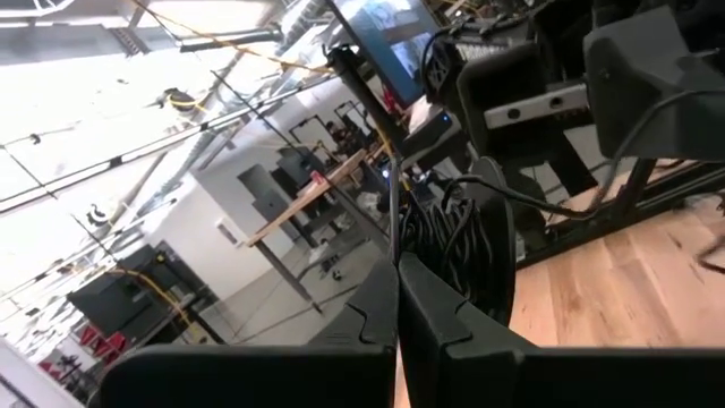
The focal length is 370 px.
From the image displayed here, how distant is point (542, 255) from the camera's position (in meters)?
0.68

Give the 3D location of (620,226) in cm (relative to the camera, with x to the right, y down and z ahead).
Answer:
(42.7, 3.1, 61.0)

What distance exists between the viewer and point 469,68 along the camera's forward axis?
18.8cm

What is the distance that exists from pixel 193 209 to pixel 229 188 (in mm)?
584

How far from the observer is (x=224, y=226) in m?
5.28

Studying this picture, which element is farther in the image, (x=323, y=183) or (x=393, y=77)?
(x=323, y=183)

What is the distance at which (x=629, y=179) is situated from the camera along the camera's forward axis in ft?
1.93

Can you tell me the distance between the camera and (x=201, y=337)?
8.710ft

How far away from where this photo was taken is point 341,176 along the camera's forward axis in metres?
3.07

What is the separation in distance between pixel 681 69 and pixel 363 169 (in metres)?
3.37

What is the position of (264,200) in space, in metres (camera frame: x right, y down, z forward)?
(-0.934, -0.071, 3.400)

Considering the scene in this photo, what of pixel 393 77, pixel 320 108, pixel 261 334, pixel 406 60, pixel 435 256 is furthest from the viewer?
pixel 320 108

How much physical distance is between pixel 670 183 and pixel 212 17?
423.7 centimetres

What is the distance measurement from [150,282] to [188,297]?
270mm

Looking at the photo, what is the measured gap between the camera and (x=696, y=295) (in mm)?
435

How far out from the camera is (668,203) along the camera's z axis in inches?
22.36

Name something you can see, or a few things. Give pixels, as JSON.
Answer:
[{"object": "thin strand", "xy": [394, 215]}]

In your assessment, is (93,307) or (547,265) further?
(93,307)
